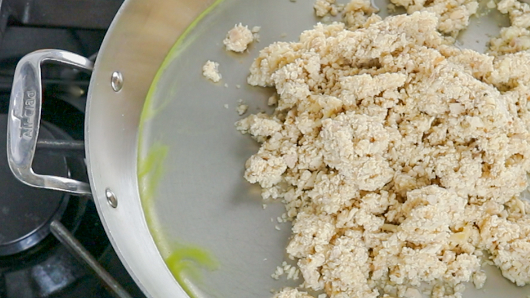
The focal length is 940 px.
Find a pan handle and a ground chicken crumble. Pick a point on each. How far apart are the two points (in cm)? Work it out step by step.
Pan handle: pixel (32, 119), depth ≈ 52.7 cm
Ground chicken crumble: pixel (415, 146), depth ≈ 57.2 cm
Gap across the image ≈ 21.8 cm
Depth gap = 57.2 − 52.7 = 4.5 cm
Total distance = √(gap across the image² + depth gap²) = √(21.8² + 4.5²) = 22.3 cm
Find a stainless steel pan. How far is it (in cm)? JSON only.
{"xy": [207, 156], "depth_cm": 59.9}
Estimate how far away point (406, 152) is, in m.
0.570
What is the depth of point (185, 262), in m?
0.581
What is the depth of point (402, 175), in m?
0.569
